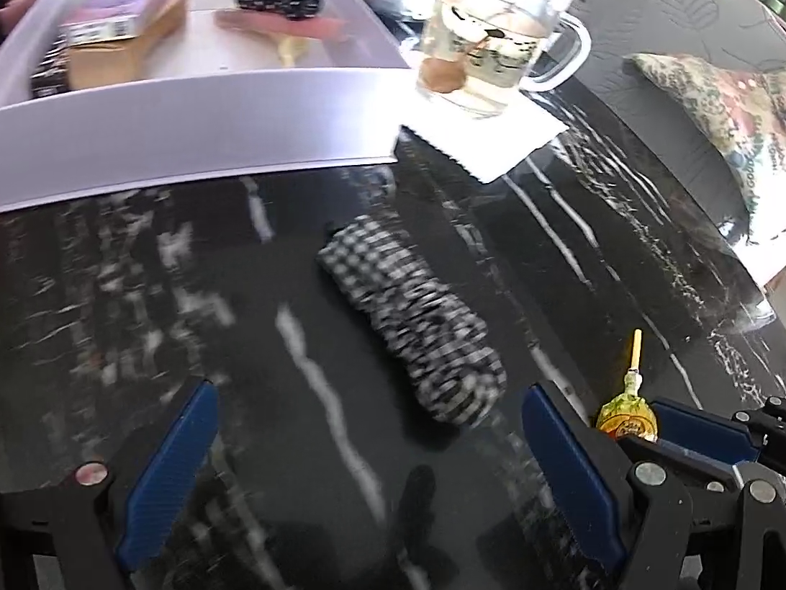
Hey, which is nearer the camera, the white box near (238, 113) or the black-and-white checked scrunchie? The black-and-white checked scrunchie
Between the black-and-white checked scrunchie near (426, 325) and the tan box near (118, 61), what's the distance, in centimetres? 22.1cm
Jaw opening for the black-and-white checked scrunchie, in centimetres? 3.1cm
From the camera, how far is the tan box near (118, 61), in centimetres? 20.7cm
